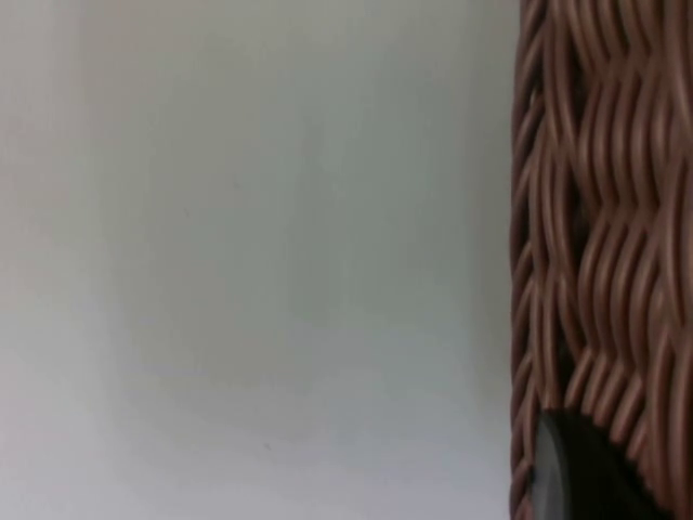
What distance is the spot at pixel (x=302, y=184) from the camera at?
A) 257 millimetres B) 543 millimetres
A)
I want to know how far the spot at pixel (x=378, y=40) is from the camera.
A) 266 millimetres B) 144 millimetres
A)
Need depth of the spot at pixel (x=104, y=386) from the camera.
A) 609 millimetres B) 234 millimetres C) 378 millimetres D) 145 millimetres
B)
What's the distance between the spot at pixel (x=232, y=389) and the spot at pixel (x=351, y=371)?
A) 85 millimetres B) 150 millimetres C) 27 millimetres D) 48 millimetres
D)
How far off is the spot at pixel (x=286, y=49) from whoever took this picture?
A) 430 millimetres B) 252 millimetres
B)
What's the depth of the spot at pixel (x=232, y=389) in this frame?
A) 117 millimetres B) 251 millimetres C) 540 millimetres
B)
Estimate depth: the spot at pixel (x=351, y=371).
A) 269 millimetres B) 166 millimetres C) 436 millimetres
A)
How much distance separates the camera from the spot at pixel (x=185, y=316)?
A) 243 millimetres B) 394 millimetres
A)
